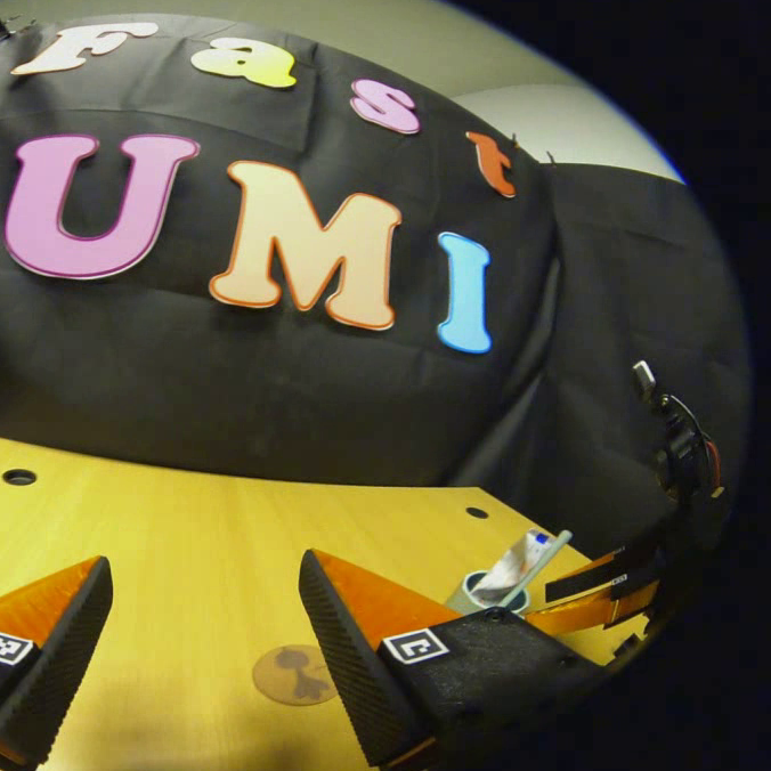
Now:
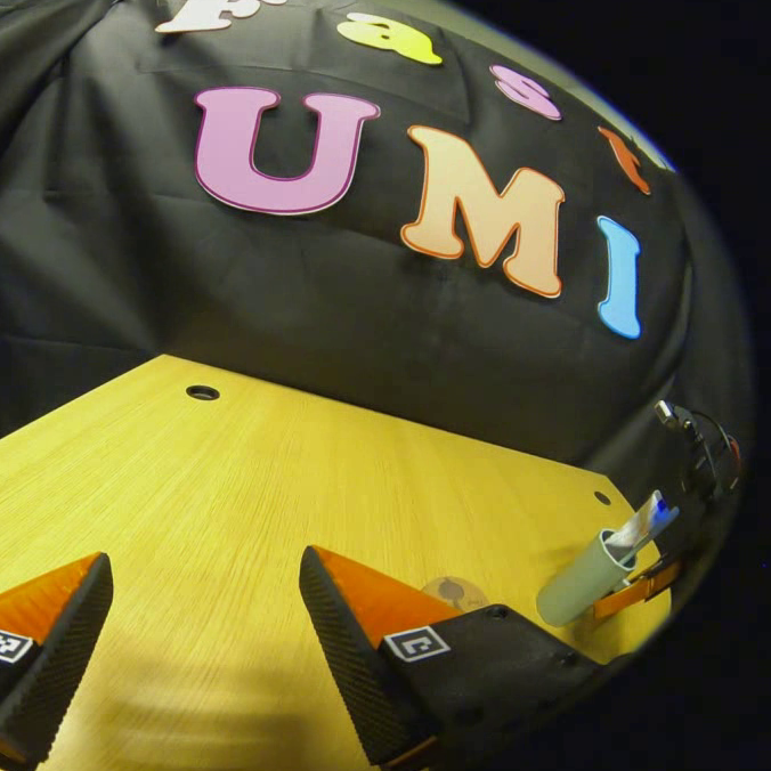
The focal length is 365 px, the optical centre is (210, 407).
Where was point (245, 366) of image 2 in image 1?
[67, 442]
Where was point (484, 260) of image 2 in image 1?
[303, 303]
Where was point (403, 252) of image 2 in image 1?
[214, 306]
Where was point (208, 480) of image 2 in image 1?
[17, 577]
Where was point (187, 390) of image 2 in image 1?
[4, 476]
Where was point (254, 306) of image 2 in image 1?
[63, 377]
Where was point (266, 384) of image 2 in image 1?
[87, 460]
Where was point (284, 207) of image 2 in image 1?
[87, 270]
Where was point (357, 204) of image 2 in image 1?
[166, 259]
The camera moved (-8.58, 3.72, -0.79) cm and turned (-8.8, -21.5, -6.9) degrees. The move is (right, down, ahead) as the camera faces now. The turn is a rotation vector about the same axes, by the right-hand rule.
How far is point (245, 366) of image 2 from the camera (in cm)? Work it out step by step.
Match in image 1: (67, 442)
Lens distortion: too large to triangulate
Depth ~ 68.0 cm
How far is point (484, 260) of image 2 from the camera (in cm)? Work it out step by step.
Match in image 1: (303, 303)
Lens distortion: too large to triangulate
Depth ~ 44.6 cm
